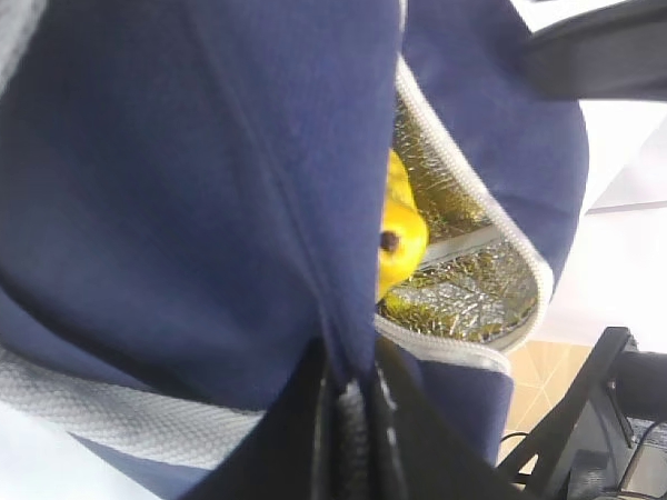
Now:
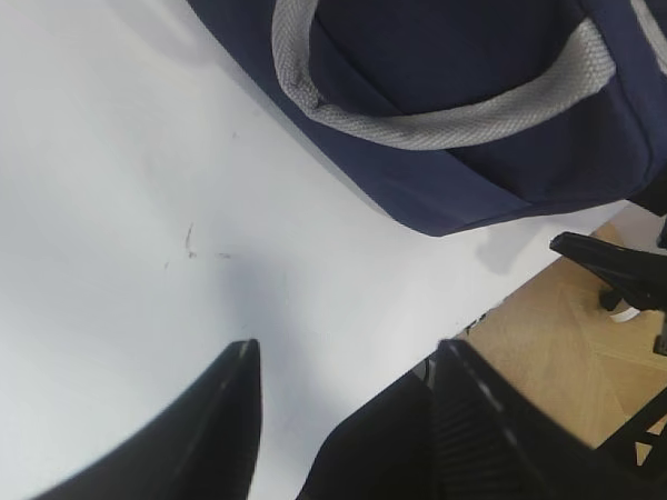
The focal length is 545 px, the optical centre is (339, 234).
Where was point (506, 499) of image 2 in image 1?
on the gripper
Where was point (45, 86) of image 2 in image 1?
out of view
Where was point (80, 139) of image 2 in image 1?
out of view
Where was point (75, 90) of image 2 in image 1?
out of view
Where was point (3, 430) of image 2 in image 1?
out of view
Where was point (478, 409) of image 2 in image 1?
on the gripper
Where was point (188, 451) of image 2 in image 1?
on the gripper
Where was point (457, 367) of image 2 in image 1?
on the gripper
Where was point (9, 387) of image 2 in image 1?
out of view
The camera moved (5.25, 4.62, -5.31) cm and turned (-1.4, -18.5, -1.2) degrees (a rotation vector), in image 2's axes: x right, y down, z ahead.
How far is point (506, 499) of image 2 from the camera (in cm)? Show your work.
In image 1: it moves with the camera, so can't triangulate
Estimated depth ≈ 7.7 cm
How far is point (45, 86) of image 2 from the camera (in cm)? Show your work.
In image 1: out of view, so can't triangulate
Estimated depth ≈ 31.5 cm
